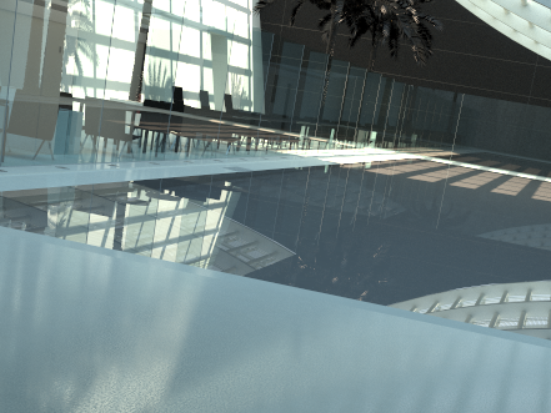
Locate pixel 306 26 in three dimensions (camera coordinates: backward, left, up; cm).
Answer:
(-4695, -130, 732)

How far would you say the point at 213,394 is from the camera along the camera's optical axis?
16.5ft

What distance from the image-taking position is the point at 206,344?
601cm

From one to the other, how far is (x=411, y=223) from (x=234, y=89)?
761 cm

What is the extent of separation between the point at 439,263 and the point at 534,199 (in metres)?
16.7

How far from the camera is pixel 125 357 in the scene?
214 inches

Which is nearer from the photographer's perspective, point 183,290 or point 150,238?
point 183,290

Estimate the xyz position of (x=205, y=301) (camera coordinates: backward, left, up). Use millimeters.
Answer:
(-7247, 466, -633)

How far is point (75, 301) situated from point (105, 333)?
30.3 inches

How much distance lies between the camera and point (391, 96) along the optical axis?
41.0 metres

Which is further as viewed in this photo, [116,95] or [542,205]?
[542,205]

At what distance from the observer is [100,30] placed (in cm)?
1576

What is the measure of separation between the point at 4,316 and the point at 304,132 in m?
23.0

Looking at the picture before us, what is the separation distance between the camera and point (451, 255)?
41.4 feet

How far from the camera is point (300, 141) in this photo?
28.5 m

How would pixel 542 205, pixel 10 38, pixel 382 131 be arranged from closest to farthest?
pixel 10 38 < pixel 542 205 < pixel 382 131

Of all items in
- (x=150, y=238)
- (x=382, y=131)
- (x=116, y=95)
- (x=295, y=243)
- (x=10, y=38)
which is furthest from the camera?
(x=382, y=131)

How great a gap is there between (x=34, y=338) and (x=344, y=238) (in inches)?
284

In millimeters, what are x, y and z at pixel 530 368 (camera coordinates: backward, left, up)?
(-6789, -1607, -1019)

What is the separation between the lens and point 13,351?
17.1ft

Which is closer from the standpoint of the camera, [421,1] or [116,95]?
[116,95]

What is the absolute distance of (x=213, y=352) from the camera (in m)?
5.86

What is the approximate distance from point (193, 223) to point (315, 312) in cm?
425
